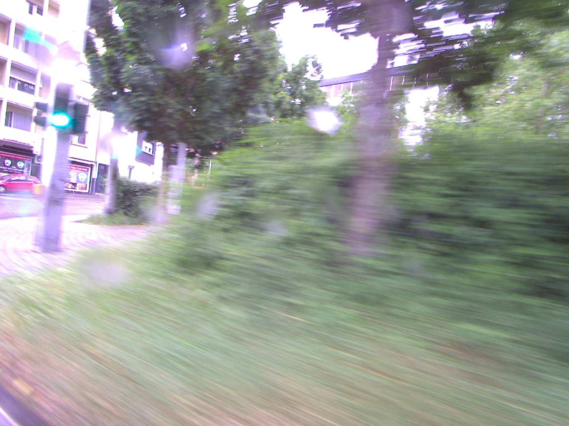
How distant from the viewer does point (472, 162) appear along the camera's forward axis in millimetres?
3029

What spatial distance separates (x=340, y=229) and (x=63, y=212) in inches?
235

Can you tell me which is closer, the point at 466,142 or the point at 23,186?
the point at 466,142

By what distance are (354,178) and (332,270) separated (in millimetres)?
804

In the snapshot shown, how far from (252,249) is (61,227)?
541 centimetres

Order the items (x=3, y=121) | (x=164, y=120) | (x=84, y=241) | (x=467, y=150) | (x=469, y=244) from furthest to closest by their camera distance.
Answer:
(x=3, y=121) > (x=164, y=120) > (x=84, y=241) > (x=467, y=150) > (x=469, y=244)

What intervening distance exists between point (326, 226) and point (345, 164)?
53 centimetres

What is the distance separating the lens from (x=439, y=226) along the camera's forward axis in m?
3.00

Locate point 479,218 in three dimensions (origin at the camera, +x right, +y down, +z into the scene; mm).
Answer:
(1651, 45, 2946)

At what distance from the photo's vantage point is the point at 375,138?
291 centimetres

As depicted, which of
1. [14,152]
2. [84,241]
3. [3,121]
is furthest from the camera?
[14,152]

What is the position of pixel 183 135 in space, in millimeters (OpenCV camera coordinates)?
(-3225, -2366, 11315)

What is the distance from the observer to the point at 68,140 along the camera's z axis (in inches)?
265

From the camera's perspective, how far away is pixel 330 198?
10.2ft

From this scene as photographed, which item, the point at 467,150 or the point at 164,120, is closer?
the point at 467,150

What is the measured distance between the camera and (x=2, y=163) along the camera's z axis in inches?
1313

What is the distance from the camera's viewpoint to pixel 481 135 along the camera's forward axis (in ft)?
9.96

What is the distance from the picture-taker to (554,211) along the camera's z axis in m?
2.90

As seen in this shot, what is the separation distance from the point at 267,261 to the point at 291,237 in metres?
0.30

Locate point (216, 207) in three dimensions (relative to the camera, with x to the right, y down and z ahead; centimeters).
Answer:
(-70, -5, 360)

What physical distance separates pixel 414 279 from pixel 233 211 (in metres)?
1.82

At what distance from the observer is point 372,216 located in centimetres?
287

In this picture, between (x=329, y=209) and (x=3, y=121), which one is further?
(x=3, y=121)
